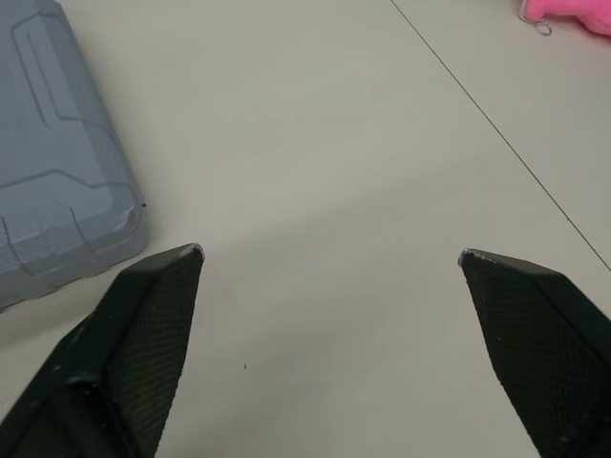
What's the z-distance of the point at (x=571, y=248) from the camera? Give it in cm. 26.0 cm.
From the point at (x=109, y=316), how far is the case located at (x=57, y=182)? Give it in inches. 6.1 in.
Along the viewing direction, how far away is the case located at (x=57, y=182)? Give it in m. 0.182 m.
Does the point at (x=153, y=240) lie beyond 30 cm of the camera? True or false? False.
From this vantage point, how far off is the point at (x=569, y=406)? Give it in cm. 6.2 cm.
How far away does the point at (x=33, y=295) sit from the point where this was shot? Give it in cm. 18.0 cm.
